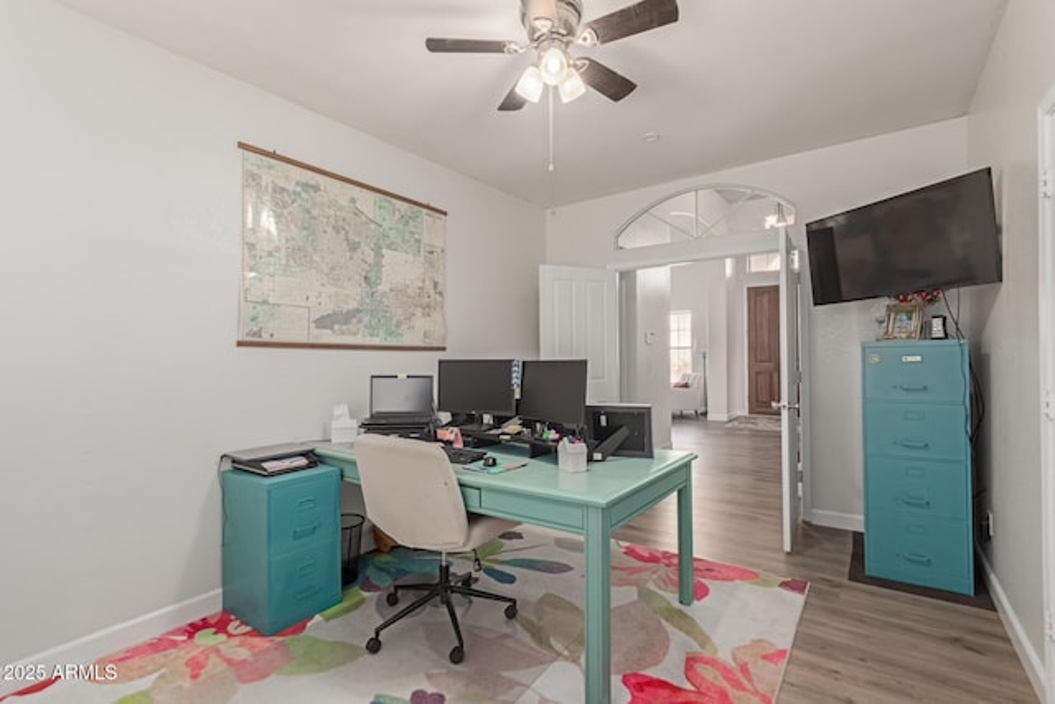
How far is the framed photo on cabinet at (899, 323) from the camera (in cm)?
301.8
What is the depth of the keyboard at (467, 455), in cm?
231.4
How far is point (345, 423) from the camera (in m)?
2.906
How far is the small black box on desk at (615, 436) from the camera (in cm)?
244.1
